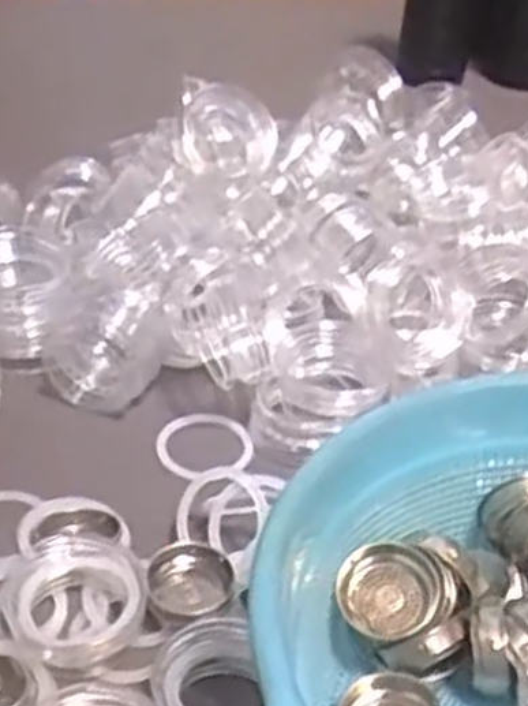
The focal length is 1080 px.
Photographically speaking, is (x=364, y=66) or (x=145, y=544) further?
(x=364, y=66)

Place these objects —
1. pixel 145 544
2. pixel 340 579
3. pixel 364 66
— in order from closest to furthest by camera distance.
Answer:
1. pixel 340 579
2. pixel 145 544
3. pixel 364 66

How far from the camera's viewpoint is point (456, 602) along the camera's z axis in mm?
477

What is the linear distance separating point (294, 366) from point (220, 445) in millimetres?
67

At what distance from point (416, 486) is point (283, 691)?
6.42 inches

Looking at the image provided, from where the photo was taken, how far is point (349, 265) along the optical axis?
0.805m

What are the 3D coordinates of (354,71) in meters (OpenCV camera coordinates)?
(0.077, -0.233, 0.937)

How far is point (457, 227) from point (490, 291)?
51 mm

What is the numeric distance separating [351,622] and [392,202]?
1.444 ft

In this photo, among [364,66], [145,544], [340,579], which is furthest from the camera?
[364,66]

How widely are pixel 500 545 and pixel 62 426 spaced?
0.298m

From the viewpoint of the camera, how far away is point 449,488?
0.509m

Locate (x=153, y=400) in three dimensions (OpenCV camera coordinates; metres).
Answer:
(-0.070, 0.032, 0.695)

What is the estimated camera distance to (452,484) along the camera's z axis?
1.668ft

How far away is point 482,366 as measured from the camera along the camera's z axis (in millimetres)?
730

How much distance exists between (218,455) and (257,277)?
12.1cm

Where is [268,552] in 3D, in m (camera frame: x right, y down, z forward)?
(0.002, 0.076, 0.406)

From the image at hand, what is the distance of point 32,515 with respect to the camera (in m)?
0.604

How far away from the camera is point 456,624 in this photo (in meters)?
0.474

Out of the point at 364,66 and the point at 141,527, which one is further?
the point at 364,66

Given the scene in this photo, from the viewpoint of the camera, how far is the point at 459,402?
487mm

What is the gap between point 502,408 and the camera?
1.638 ft
